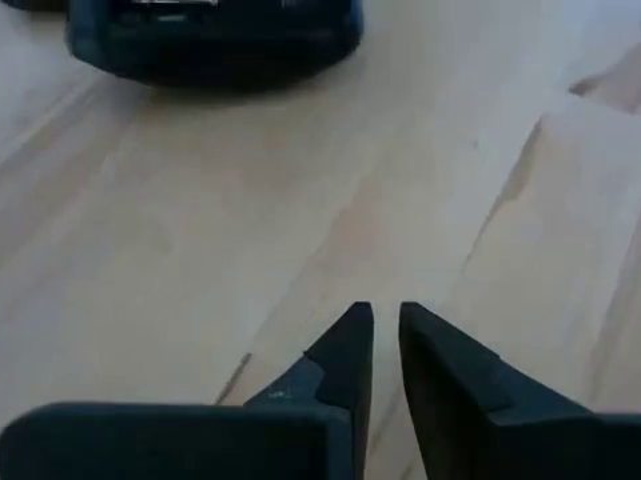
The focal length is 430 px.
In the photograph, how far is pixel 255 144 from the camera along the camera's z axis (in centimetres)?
16.3

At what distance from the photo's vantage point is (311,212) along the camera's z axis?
0.486 ft

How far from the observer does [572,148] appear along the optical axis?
15.8cm

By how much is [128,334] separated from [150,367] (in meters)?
0.01

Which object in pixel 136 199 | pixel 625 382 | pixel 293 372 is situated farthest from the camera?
pixel 136 199

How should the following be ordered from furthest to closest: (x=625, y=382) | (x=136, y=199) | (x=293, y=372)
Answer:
(x=136, y=199)
(x=625, y=382)
(x=293, y=372)

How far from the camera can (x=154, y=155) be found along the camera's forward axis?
0.16m

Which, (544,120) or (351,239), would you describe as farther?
(544,120)

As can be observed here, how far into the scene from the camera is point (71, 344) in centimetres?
12.9

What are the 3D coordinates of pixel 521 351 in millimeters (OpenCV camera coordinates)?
(58, 32, 123)

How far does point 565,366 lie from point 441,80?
117 millimetres

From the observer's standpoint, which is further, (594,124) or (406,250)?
(594,124)

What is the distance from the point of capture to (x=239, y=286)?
136mm

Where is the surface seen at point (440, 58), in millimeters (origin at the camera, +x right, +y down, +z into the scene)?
(51, -77, 182)

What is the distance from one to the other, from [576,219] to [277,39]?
4.92 inches

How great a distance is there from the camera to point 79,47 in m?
0.16

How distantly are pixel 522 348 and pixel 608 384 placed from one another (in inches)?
0.96

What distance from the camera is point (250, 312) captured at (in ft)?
0.43

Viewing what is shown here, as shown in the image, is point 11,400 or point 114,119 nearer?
point 11,400

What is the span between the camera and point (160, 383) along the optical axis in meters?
0.12

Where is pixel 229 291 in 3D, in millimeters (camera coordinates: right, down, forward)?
(-28, 16, 135)

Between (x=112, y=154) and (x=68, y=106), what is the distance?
35 mm

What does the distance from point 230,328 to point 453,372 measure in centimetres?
8.0
